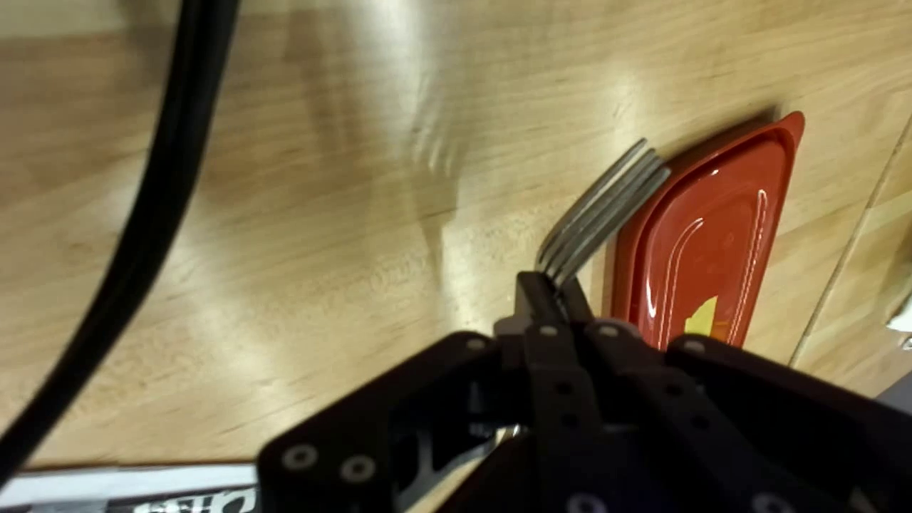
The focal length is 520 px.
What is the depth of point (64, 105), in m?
0.12
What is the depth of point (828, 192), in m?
0.35
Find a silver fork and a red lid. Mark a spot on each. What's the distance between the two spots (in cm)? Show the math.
Silver fork: pixel (622, 189), depth ≈ 15.8 cm
Red lid: pixel (695, 241), depth ≈ 25.8 cm
Difference across the image ≈ 6.8 cm
Depth difference = 25.8 − 15.8 = 10.0 cm
Straight-line distance = √(difference across the image² + depth difference²) = √(6.8² + 10.0²) = 12.1 cm
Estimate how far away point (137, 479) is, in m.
0.18
